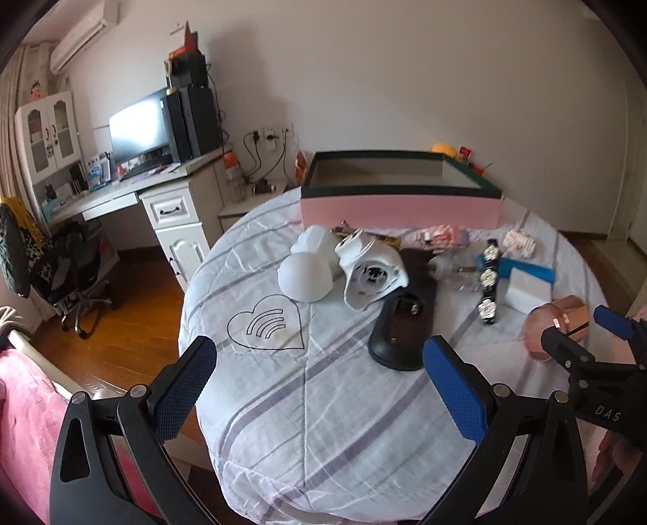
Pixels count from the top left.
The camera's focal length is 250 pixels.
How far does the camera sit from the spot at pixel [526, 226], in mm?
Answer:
285
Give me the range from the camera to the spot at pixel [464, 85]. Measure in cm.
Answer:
95.7
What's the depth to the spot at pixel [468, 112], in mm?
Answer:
1051
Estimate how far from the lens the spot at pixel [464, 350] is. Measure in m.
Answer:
0.153
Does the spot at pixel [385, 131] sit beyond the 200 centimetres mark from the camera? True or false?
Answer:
false
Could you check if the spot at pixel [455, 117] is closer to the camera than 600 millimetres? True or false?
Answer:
false
